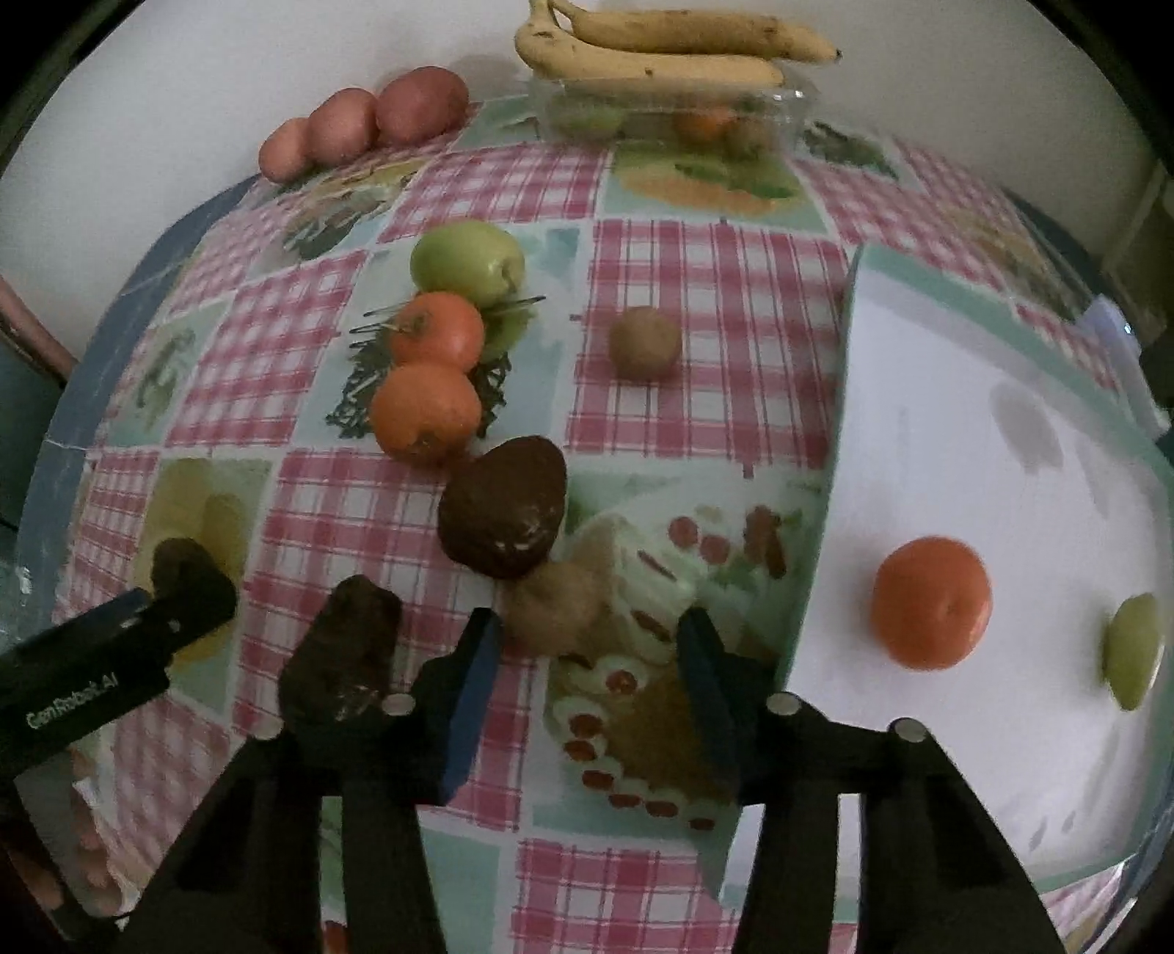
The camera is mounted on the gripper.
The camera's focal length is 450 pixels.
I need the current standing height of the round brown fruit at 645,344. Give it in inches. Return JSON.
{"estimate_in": 0.8}
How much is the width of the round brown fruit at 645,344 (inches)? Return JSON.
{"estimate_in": 1.0}
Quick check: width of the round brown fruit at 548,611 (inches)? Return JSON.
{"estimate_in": 0.9}
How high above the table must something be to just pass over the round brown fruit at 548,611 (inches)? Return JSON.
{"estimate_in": 0.8}
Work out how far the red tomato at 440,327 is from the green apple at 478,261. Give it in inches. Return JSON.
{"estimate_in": 1.3}
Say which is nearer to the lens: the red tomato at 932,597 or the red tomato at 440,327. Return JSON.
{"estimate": "red tomato at 932,597"}
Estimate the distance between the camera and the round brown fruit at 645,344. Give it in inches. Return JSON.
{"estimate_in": 5.5}
